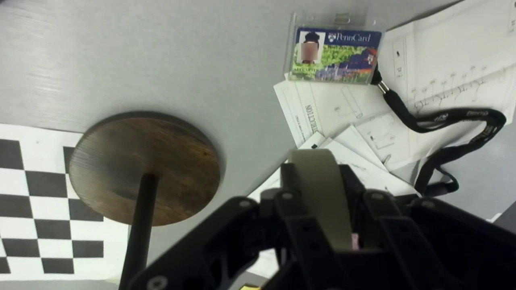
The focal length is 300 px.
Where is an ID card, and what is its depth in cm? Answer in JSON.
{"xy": [333, 55], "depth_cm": 30.5}
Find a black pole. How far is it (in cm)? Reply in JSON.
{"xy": [135, 263], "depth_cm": 25.4}
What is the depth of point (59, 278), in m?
0.45
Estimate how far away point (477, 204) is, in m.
0.53
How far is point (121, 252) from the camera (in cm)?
44.1
